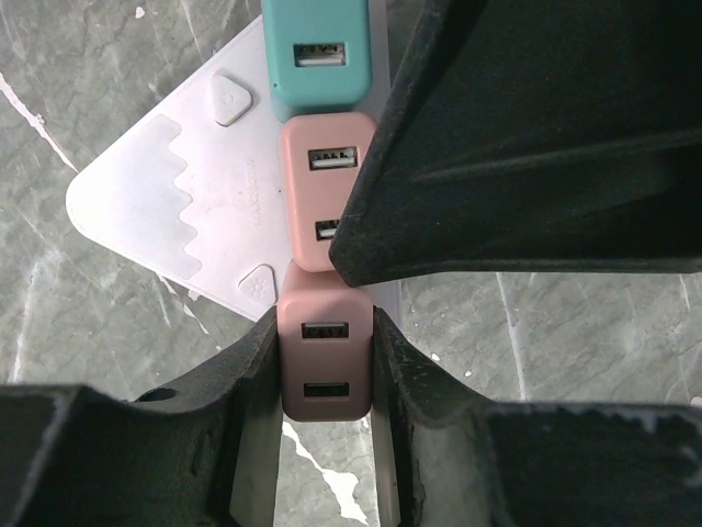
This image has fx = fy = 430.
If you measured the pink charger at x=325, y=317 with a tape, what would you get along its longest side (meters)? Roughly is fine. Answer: 0.04 m.
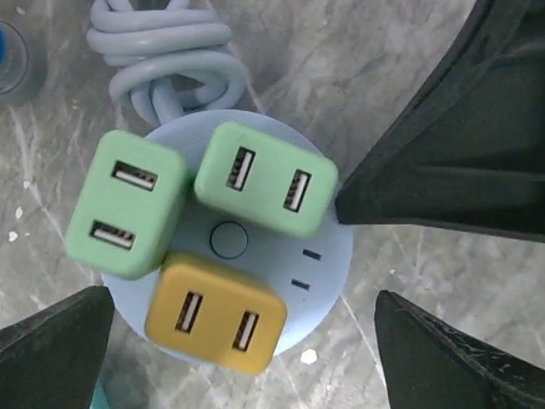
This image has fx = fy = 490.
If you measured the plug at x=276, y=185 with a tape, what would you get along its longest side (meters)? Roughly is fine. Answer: 0.04 m.
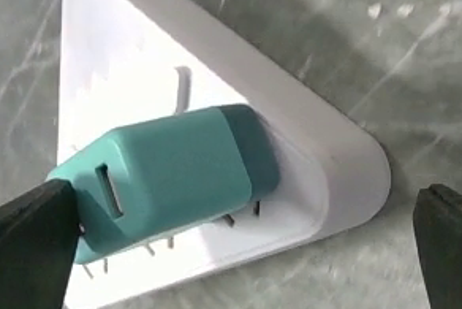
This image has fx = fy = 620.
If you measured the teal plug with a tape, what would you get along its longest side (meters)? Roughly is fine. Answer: 0.05 m.
